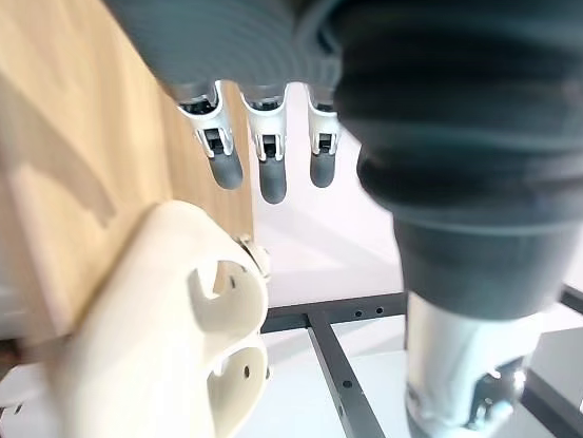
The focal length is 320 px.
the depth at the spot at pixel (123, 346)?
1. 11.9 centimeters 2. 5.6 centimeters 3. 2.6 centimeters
1.
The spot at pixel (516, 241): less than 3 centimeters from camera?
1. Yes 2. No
2.
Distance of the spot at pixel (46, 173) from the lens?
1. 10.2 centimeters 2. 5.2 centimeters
1.
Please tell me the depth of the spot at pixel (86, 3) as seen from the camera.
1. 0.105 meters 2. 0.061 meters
1.
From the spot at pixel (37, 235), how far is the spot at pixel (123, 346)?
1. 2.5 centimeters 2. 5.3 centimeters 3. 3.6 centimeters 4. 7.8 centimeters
2.
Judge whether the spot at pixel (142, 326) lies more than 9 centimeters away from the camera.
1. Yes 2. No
1.
